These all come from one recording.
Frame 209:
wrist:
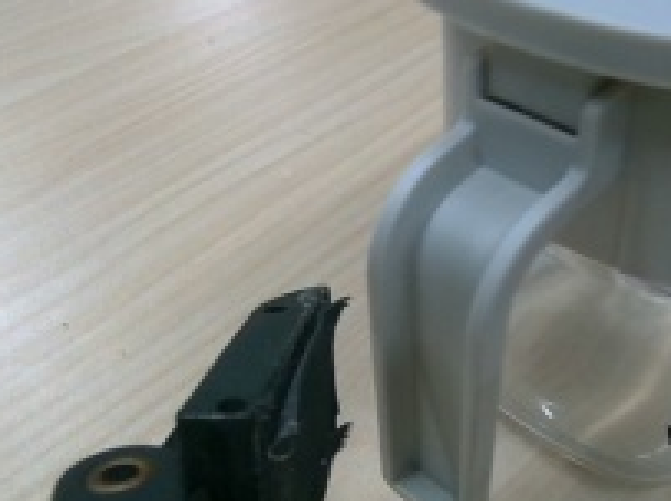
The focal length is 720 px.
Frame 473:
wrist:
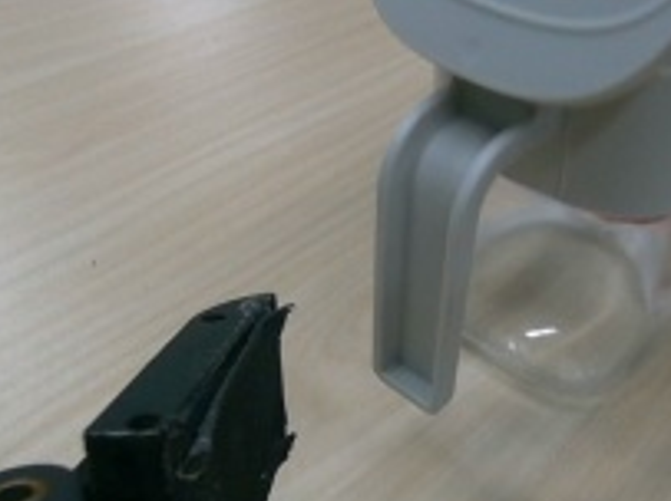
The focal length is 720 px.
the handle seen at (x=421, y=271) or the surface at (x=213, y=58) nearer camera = handle seen at (x=421, y=271)
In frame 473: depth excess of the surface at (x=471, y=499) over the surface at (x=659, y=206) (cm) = 3.0
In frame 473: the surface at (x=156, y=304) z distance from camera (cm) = 23.9
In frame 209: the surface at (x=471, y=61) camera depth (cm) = 9.9
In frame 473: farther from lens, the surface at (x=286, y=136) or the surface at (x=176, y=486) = surface at (x=286, y=136)
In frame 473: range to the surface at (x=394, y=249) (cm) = 15.1
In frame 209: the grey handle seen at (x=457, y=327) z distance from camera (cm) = 9.7
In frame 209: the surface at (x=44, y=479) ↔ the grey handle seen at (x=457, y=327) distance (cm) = 12.8
